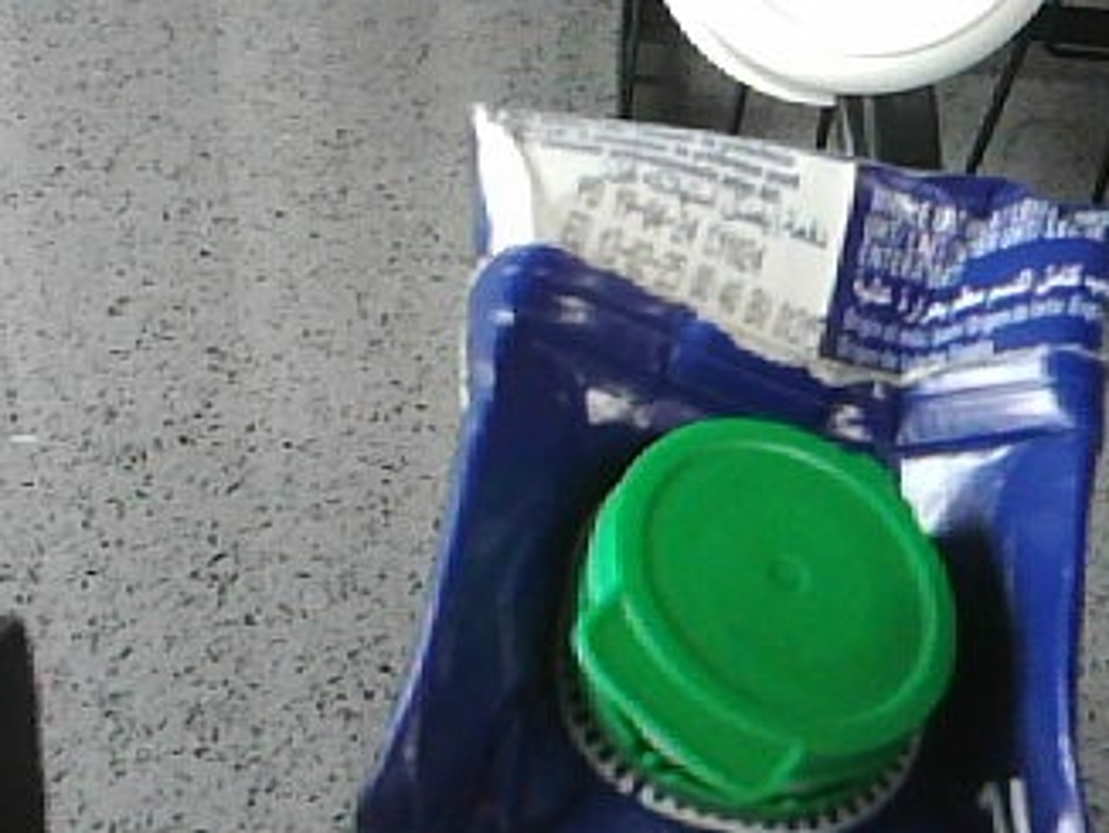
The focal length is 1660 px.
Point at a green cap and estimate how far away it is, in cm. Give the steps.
Position in the image: (763, 637)
Endpoints: (582, 561), (947, 682)
Size in pixels = sqrt((947 - 582)^2 + (682 - 561)^2) = 385 px
Actual size: about 3.0 cm
Distance = focal length * actual size / size in pixels = 1660 * 3.0 / 385 = 12.9 cm
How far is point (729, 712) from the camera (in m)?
0.12
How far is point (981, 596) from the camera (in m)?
0.14
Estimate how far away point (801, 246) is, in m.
0.16
